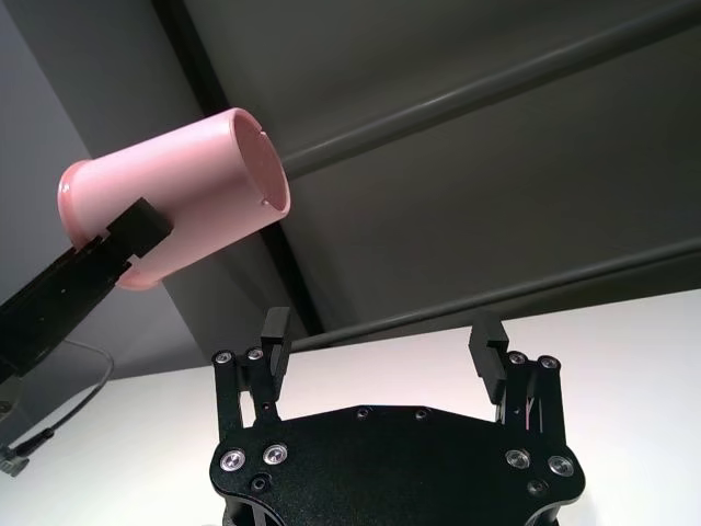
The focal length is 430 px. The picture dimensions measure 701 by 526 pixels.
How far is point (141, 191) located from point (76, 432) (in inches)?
24.14

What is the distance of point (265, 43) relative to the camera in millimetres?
875

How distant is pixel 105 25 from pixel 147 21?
0.460ft

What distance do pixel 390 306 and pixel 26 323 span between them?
3.005 ft

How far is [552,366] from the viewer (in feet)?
0.47

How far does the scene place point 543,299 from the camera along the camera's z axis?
845 millimetres

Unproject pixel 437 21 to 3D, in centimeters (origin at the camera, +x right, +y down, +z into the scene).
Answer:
(15.7, -45.9, 79.8)

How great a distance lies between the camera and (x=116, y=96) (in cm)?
73.0

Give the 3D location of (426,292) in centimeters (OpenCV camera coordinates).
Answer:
(17.3, 5.7, 101.6)

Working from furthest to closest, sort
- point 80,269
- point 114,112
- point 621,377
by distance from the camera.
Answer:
point 114,112, point 621,377, point 80,269

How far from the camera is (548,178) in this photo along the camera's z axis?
2.839 feet

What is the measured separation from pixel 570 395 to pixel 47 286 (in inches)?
14.12

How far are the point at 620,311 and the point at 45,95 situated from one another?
0.79 metres

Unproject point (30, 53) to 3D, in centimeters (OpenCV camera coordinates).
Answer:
(-45.2, -30.1, 60.0)

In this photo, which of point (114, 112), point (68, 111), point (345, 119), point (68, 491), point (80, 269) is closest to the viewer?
point (80, 269)

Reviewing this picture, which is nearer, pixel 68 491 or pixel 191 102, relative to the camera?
pixel 68 491

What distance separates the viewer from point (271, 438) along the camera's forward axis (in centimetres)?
11.1

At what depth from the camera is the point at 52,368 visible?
2.805ft

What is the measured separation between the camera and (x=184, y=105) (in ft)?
2.99

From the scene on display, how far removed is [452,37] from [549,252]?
0.48m

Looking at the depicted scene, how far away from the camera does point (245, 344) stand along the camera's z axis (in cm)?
87.4

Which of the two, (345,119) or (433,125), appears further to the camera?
(345,119)

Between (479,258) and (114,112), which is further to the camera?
(479,258)
